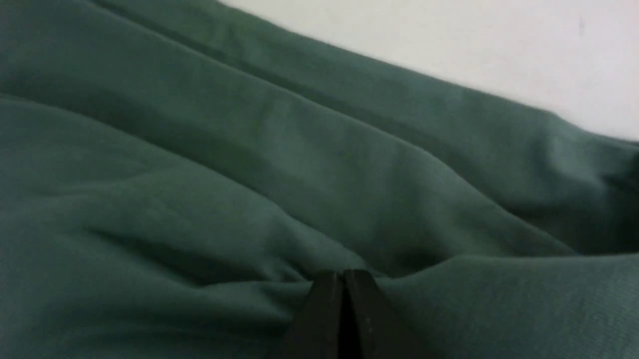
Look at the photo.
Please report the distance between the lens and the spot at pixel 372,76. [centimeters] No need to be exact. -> 17 cm.
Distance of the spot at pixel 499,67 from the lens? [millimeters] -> 164 mm.
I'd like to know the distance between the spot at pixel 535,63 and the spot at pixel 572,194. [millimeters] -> 50 mm.
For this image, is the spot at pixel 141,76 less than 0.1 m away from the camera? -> No.
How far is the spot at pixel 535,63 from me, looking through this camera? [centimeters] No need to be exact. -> 16 cm.
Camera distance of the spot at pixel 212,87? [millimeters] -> 173 mm.
